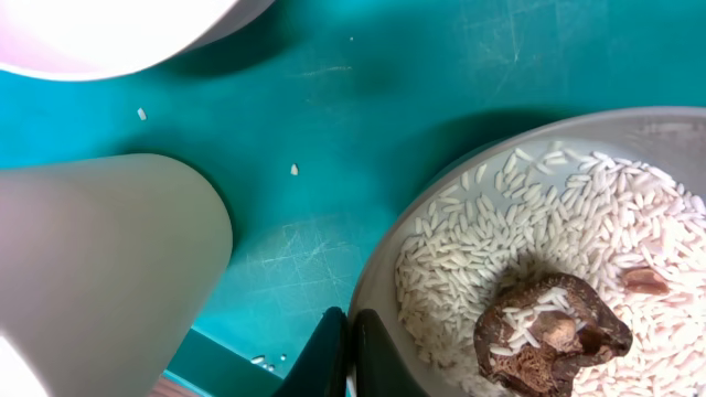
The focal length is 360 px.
**Question:** Is the bowl located at column 653, row 133 positioned less than 6.2 inches from the arm's fingertips? Yes or no?
**Answer:** yes

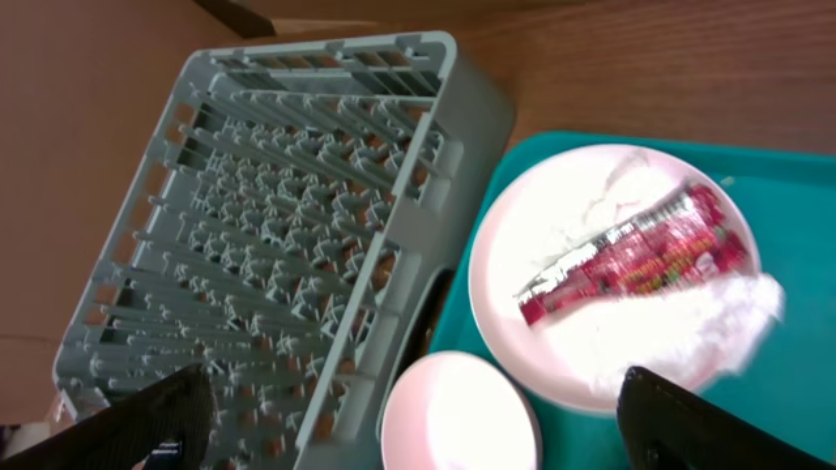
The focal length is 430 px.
**Question:** Is the teal tray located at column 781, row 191 positioned less than 5 inches from the arm's fingertips? Yes or no?
**Answer:** no

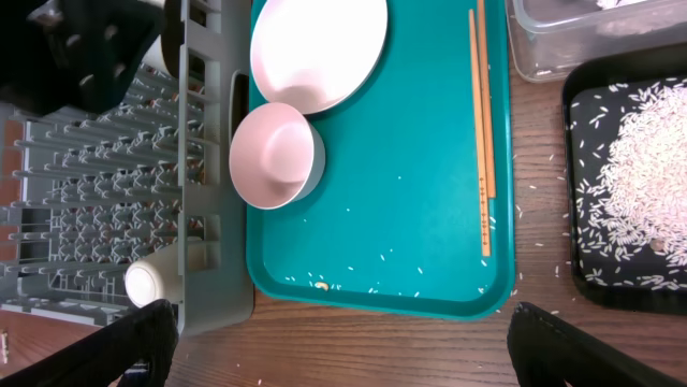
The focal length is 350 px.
**Question:** Is the bowl located at column 277, row 146 positioned less than 6 inches from the arm's fingertips? Yes or no?
**Answer:** no

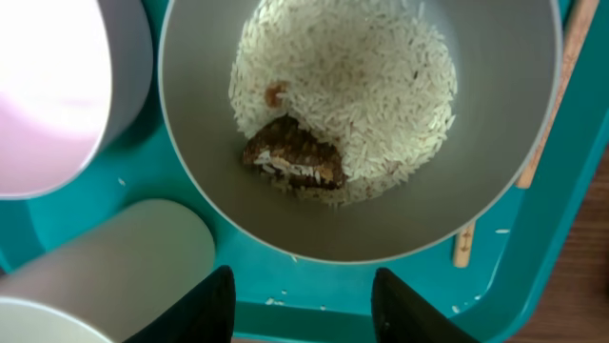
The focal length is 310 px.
**Question:** Is the teal tray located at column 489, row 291 positioned less than 10 inches from the arm's fingertips? Yes or no?
**Answer:** yes

